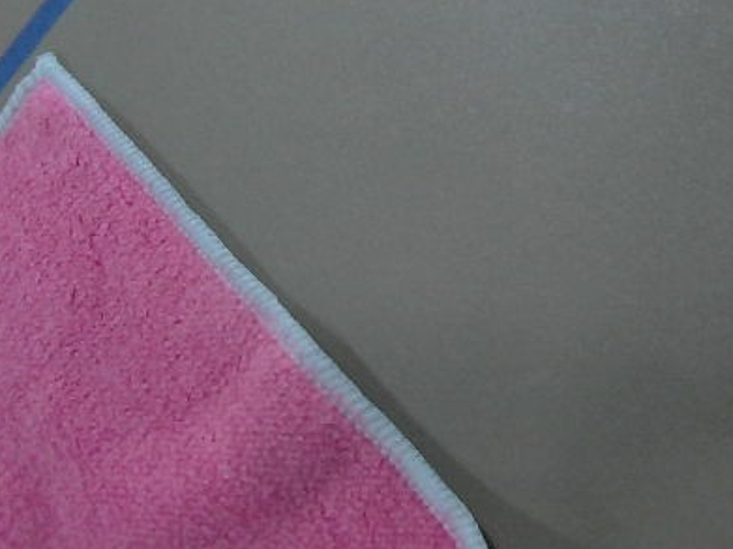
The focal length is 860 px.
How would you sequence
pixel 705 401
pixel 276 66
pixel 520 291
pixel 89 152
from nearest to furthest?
pixel 705 401 → pixel 520 291 → pixel 276 66 → pixel 89 152

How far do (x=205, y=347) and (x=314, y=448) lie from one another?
0.134ft

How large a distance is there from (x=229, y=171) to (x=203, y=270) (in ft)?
0.09

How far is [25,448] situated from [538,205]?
156 mm

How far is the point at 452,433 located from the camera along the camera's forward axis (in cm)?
19.3

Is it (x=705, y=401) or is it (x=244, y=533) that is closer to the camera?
(x=705, y=401)

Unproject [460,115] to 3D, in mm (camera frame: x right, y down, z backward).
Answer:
(22, -38, -204)

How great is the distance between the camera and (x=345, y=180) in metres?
0.22

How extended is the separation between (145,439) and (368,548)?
0.222ft

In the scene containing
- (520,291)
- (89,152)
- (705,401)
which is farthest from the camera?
(89,152)

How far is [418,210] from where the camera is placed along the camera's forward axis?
0.20 m

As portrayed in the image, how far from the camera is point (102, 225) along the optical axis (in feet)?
0.81

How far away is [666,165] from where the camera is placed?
0.18 metres

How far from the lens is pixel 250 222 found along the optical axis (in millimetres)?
227

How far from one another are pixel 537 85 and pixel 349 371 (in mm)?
80

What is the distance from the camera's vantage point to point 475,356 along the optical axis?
0.19 metres

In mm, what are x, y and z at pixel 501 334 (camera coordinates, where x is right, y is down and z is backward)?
(30, 13, -191)

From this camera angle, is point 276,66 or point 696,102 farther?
point 276,66

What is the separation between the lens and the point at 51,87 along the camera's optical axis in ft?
0.87

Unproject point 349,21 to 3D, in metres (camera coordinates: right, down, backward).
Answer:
(-0.004, -0.066, -0.222)

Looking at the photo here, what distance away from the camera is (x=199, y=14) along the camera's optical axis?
247mm

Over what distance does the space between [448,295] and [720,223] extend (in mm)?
61

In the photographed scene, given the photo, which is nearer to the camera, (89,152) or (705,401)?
(705,401)
